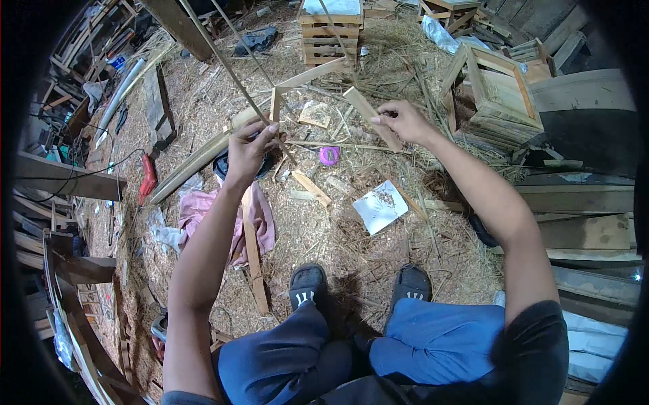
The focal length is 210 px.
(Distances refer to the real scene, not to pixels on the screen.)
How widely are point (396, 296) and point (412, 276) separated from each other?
7.5cm

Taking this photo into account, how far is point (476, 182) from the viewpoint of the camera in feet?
0.879

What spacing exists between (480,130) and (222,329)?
1.101 meters

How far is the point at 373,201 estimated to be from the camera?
588mm

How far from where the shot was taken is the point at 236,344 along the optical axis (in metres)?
0.209

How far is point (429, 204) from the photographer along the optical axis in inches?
23.16

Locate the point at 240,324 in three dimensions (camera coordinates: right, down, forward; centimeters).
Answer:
(-32.0, 40.7, 59.4)

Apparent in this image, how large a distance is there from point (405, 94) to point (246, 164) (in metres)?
0.645

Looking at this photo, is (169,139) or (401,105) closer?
(401,105)

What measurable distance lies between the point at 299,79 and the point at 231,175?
0.324 m

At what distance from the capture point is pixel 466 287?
0.528 m

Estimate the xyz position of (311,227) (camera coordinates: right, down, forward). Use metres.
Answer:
(-0.062, 0.058, 0.619)

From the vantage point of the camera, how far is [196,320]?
0.724 feet

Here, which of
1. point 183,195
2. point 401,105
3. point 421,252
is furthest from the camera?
point 183,195

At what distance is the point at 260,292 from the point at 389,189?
1.642 ft

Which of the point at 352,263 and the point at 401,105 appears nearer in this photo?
the point at 401,105

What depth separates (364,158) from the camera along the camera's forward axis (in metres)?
0.627

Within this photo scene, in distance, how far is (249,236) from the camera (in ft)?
1.981

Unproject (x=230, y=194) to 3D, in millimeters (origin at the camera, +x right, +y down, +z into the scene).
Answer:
(-172, -23, 323)

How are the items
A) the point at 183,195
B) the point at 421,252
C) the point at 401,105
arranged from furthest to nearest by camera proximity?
the point at 183,195, the point at 421,252, the point at 401,105

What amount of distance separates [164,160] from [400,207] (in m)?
0.990

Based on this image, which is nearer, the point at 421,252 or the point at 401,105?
the point at 401,105

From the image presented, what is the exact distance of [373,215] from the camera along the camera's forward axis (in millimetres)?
587
